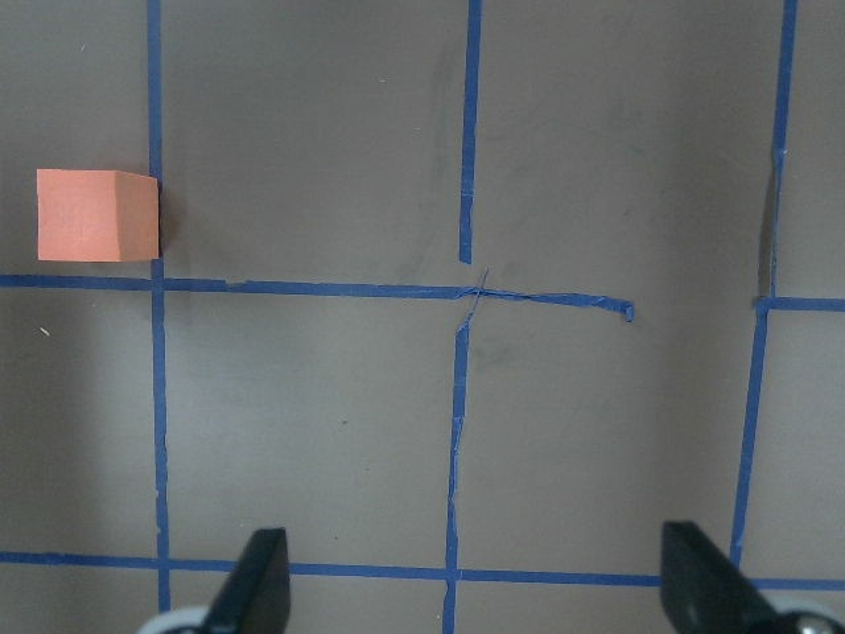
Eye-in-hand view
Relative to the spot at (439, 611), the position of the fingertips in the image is higher.
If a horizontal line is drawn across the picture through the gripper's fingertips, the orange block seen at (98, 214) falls above it.
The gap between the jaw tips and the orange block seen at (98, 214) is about 380 mm.
